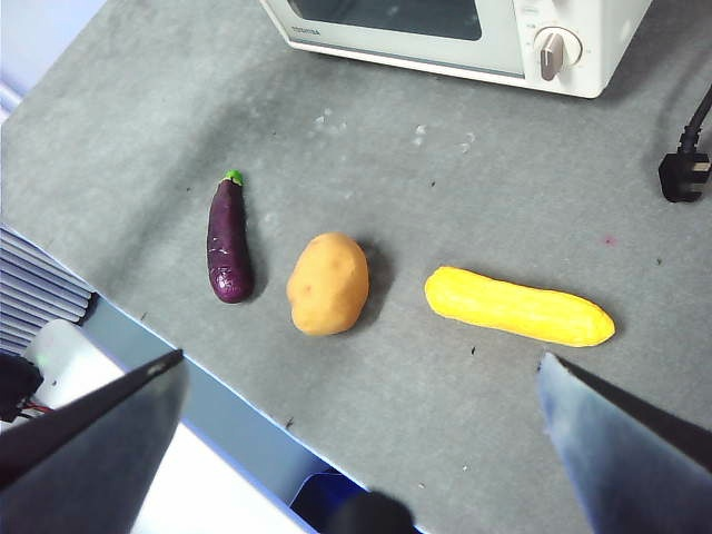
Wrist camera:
I'd like to know how much farther the oven at (467, 33) is than the corn cob at (518, 306) from where the camera is. Give it in millimetres. Tell me briefly.
The oven at (467, 33) sits 71 millimeters further back.
I'd like to know how much farther the eggplant at (227, 241) is than the spot at pixel (662, 129) from where the camera is. Give it in millimetres. Tell me briefly.
The eggplant at (227, 241) sits 79 millimeters further back.
I'd like to know how much farther the spot at pixel (225, 100) is than the potato at (329, 283) from where the camera is. Give it in millimetres. Tell me briefly.
The spot at pixel (225, 100) sits 242 millimeters further back.
I'd like to know how much farther the spot at pixel (333, 288) is than the spot at pixel (621, 407) from where the camera is. Give it in millimetres. Tell me briefly.
The spot at pixel (333, 288) sits 293 millimeters further back.
